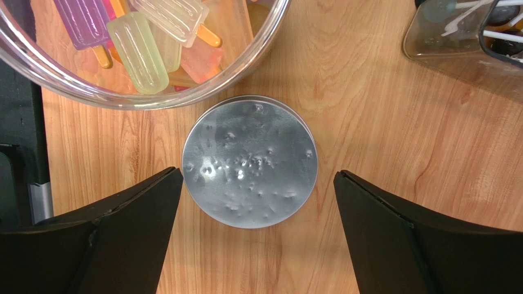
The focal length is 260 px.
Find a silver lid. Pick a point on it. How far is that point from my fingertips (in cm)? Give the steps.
Where the fingertips would meet: at (257, 176), depth ≈ 14.9 cm
Silver lid: at (250, 162), depth ≈ 15.1 cm
Forward = object depth − fingertip depth = 15.1 − 14.9 = 0.2 cm
Right of the fingertips ≈ -0.4 cm
Down from the fingertips ≈ -0.8 cm
Straight-line distance = √(forward² + right² + down²) = √(0.2² + (-0.4)² + (-0.8)²) = 0.9 cm
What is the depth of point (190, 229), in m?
0.189
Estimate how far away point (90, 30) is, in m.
0.093
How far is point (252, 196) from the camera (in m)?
0.157
